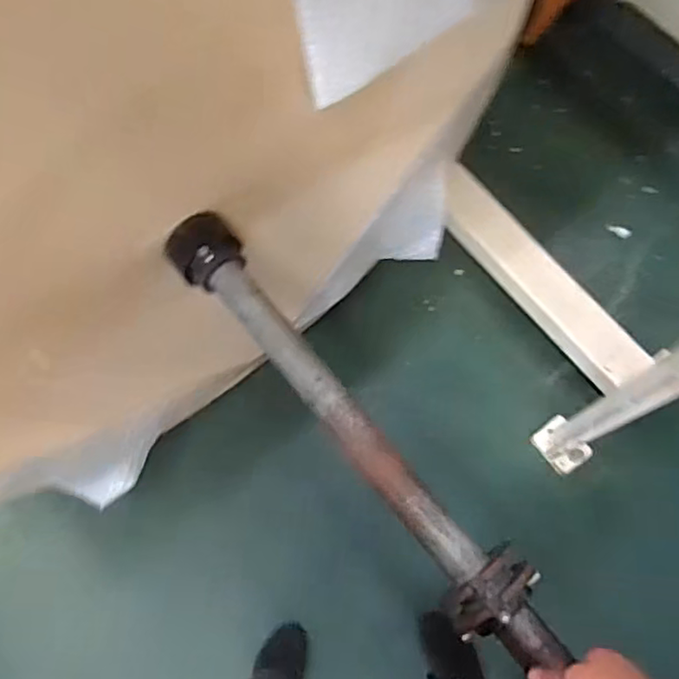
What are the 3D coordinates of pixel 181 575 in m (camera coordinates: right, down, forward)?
(-0.394, 0.588, 1.512)

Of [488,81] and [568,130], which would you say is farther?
[568,130]

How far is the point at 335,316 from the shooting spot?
1746 millimetres

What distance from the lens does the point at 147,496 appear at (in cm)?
153.5

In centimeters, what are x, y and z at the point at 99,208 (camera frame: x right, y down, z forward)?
(-33.8, -18.5, 85.6)

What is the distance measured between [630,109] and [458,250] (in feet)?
3.007

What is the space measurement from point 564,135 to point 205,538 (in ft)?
5.380

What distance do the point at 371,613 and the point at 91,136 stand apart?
1.137 metres

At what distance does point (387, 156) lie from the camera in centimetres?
118.8

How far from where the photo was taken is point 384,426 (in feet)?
5.631

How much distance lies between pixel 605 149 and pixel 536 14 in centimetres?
51.9

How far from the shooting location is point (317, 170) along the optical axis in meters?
1.086

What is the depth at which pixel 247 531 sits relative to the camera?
59.59 inches

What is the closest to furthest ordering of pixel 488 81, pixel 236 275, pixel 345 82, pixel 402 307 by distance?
1. pixel 345 82
2. pixel 236 275
3. pixel 488 81
4. pixel 402 307

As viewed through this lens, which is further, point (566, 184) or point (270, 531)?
point (566, 184)

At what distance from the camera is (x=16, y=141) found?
0.697 meters

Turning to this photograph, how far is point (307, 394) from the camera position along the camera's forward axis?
0.859 meters

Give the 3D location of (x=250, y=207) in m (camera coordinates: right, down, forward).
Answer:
(-0.153, -0.228, 1.053)

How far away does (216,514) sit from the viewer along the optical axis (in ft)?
5.021

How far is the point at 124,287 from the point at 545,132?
5.158ft

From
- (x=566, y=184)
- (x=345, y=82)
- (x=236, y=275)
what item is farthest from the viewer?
(x=566, y=184)

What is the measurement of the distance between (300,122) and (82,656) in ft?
4.524

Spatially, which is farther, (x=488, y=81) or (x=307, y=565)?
(x=307, y=565)
